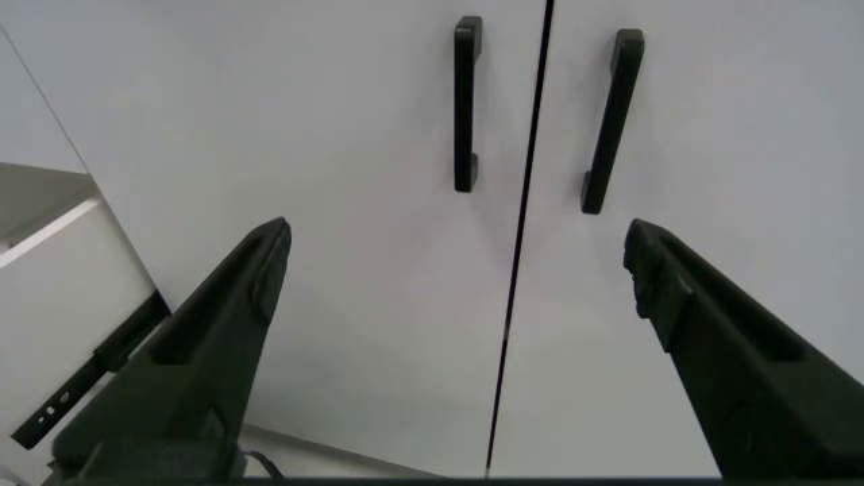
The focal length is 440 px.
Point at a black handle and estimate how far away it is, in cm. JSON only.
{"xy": [628, 49], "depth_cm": 20.7}
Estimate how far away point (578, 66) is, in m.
0.240
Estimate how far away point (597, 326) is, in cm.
35.6
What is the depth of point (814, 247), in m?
0.268
